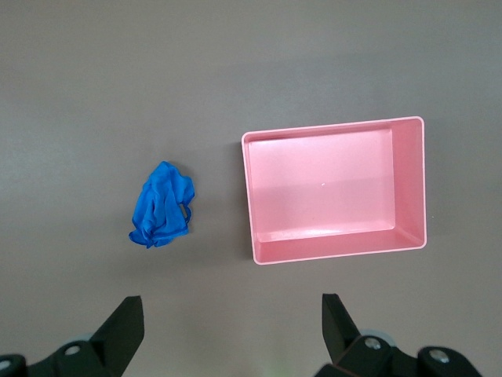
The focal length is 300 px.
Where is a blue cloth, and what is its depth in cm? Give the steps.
Location: (159, 220)
Opposite edges: (153, 245), (176, 169)
Apparent size = √((176 - 153)² + (245 - 169)²) = 79 px
Actual size ≈ 16.1 cm
Depth = focal length · actual size / apparent size = 300 · 16.1 / 79 = 61.1 cm
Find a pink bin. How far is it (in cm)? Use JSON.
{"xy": [337, 190], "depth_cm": 62.9}
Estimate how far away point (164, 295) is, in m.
0.66
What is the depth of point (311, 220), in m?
0.64
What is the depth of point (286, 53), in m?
0.59
